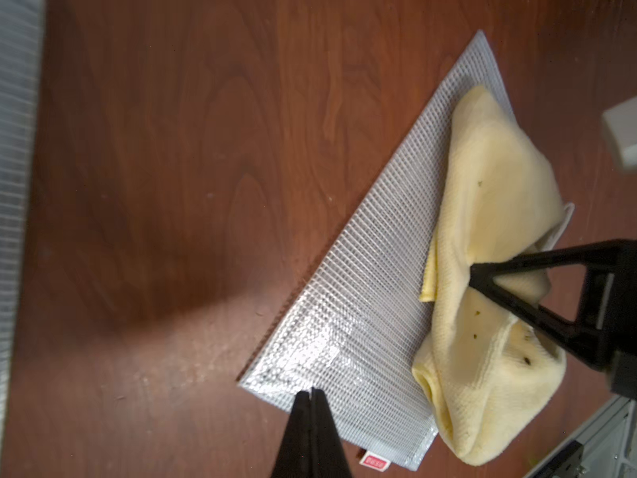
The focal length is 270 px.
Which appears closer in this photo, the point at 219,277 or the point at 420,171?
the point at 219,277

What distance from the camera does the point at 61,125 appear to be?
0.089 metres

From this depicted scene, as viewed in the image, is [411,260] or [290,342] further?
[411,260]

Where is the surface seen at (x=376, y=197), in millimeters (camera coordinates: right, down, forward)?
(34, -22, 155)

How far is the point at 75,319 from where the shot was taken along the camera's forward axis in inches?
3.93

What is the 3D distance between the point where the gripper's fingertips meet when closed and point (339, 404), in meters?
0.089

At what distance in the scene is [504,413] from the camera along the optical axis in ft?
0.591

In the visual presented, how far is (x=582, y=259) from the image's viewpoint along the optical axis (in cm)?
14.8

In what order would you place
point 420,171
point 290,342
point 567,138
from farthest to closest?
point 567,138 → point 420,171 → point 290,342

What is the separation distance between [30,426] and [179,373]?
2.04 inches

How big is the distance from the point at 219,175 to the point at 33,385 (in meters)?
0.101

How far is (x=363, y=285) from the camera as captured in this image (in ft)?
0.529

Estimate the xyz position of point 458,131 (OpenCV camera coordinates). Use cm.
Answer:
(8.4, -6.1, 16.4)

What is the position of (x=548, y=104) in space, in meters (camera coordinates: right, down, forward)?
(0.186, -0.101, 0.219)

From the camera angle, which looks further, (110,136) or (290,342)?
(290,342)

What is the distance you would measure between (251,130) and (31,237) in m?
0.087

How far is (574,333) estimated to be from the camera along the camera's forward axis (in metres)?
0.144

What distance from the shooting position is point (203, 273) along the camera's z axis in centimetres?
11.9

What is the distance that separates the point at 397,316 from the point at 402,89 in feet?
0.425

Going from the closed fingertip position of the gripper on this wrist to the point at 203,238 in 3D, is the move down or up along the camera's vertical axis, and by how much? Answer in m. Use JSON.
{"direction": "up", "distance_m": 0.051}

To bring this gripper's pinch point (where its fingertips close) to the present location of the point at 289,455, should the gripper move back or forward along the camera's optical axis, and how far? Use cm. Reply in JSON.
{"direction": "back", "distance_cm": 3.1}

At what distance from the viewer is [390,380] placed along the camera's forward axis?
18.7 centimetres

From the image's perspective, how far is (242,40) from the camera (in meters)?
0.111

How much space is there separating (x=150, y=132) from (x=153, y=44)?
0.029m

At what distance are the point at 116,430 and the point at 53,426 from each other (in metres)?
0.022

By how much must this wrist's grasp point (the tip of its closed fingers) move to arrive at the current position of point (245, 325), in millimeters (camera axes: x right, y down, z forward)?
(-35, -11, 37)

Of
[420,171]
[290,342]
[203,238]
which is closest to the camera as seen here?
[203,238]
